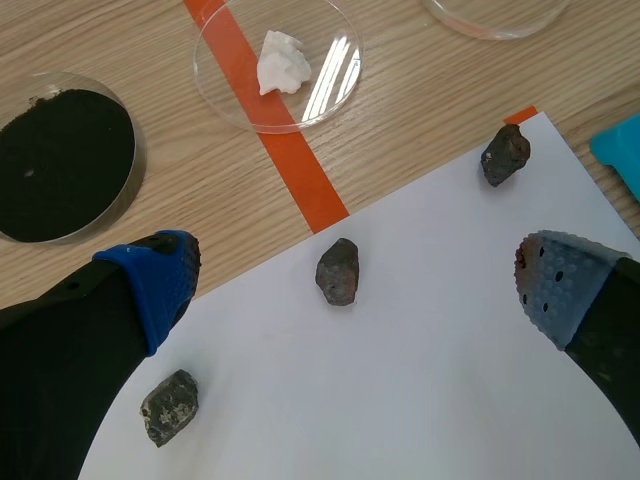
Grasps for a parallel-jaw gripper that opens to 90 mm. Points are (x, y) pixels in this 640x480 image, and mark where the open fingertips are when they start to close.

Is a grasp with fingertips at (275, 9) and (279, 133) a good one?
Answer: Yes

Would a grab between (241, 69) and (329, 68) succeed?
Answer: Yes

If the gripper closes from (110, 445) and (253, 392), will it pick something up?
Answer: Yes

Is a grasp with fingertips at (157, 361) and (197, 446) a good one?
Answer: Yes

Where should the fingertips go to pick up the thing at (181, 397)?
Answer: [[135, 420], [220, 385]]

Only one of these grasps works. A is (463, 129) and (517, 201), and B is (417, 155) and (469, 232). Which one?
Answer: A

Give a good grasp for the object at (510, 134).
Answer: [[465, 133], [530, 191]]

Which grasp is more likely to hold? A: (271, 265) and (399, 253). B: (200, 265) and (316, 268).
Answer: A

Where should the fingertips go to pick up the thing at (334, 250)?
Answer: [[294, 269], [378, 272]]

